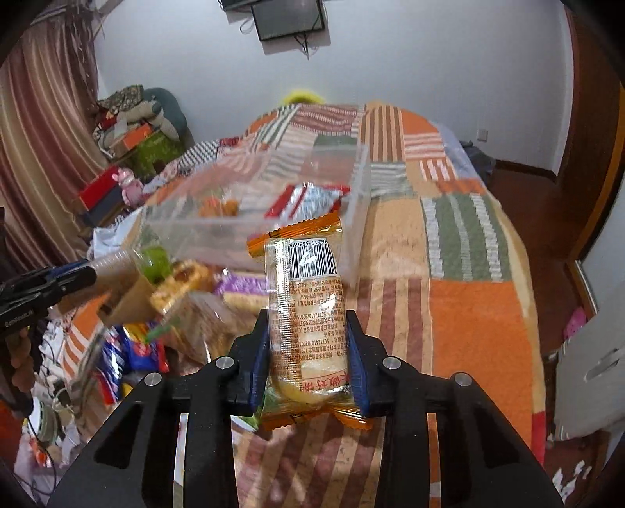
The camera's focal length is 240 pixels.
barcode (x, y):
x=312, y=259
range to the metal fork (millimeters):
Can't see any metal fork
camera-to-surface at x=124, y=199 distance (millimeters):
894
